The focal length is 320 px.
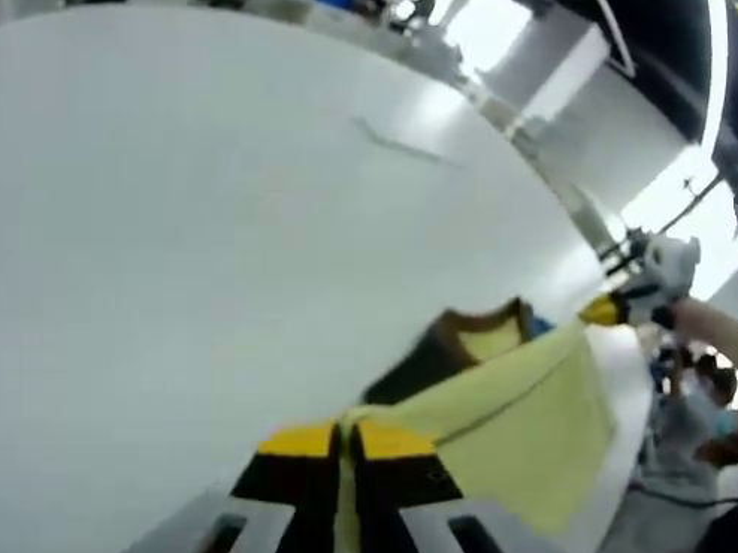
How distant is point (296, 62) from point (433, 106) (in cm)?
35.5

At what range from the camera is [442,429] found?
0.16 meters

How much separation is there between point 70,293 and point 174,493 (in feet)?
0.38

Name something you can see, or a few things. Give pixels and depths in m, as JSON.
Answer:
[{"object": "yellow garment", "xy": [525, 425], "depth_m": 0.212}, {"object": "brown collar", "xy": [472, 323], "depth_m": 0.250}, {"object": "large white table", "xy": [153, 223], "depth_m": 0.161}]

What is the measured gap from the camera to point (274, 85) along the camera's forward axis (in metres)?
0.34

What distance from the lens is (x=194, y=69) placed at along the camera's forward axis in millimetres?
289

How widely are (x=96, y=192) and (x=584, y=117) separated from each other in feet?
16.80

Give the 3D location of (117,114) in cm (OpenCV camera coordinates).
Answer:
(-22.0, -15.1, 19.0)

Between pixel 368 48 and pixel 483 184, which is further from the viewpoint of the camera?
pixel 368 48

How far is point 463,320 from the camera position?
24.3 centimetres

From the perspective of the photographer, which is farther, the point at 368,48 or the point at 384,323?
the point at 368,48

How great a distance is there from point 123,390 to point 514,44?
524.5 cm

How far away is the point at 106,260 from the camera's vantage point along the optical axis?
0.13m

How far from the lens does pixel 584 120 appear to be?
3369 millimetres

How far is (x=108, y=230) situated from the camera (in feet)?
0.46

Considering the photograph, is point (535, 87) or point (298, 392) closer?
point (298, 392)

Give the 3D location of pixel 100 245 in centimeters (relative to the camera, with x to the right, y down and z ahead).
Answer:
(-15.3, -2.0, 13.4)

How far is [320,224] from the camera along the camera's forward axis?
0.23 m
